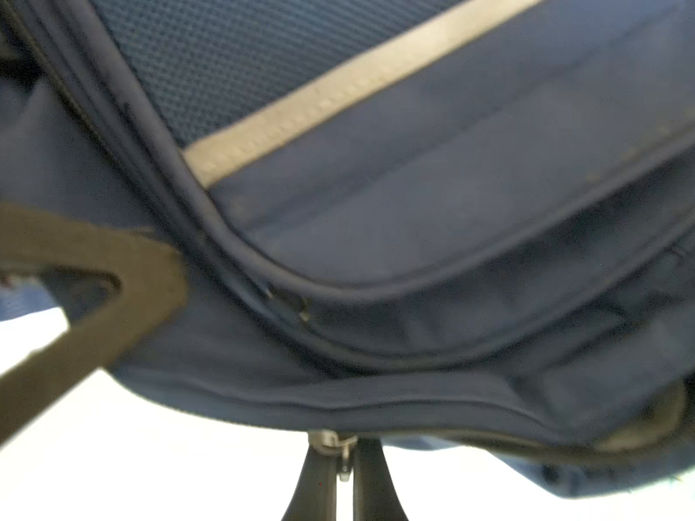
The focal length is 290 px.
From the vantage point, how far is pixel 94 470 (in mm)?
167

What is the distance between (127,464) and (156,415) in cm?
3.2

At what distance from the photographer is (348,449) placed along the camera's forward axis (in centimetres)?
7.2

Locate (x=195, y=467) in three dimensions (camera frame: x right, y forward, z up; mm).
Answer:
(-88, 170, -112)

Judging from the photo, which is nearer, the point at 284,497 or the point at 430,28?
the point at 430,28

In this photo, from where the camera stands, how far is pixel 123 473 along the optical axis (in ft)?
0.55

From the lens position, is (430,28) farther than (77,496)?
No

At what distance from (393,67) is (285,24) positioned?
0.084ft

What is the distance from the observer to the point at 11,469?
0.16 meters

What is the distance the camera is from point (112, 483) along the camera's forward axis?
168 mm

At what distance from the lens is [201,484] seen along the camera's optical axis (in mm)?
170

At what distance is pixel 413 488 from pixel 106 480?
178mm

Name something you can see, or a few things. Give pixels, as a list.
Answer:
- student bag (415, 215)

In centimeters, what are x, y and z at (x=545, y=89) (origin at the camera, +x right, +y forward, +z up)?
(4.8, 7.1, 3.9)

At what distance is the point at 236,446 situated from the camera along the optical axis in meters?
0.17

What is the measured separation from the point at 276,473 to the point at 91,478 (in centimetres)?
10.5

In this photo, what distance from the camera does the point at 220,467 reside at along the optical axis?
0.559 feet
